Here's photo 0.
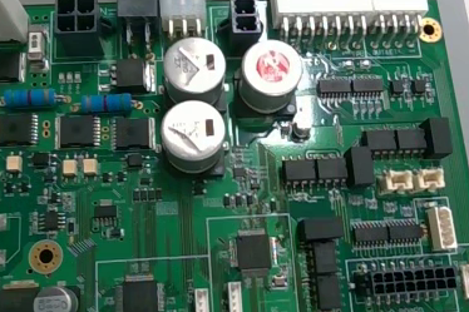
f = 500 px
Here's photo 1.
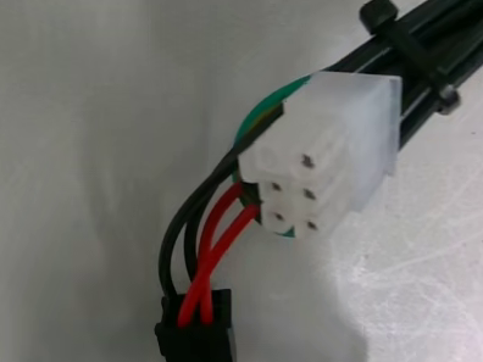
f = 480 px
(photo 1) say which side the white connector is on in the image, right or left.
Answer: right
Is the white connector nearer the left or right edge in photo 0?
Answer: right
